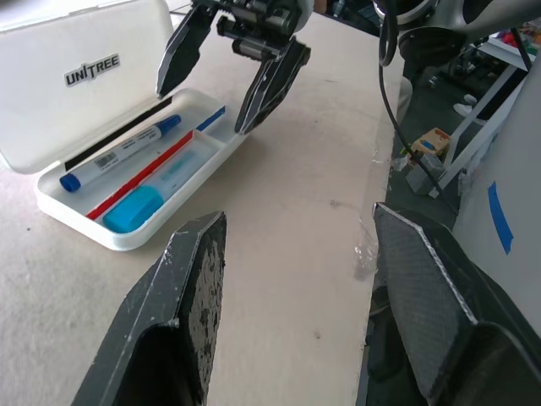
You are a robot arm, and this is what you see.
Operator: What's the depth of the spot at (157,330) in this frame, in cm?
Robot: Maybe 5.8 centimetres.
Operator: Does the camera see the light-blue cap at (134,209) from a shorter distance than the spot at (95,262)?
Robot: no
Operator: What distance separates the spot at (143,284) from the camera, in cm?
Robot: Close to 6.7 centimetres.
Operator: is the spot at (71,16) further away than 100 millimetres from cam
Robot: yes
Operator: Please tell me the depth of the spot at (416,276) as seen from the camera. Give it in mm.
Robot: The depth is 75 millimetres.
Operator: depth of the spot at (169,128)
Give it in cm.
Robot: Approximately 31.8 centimetres.
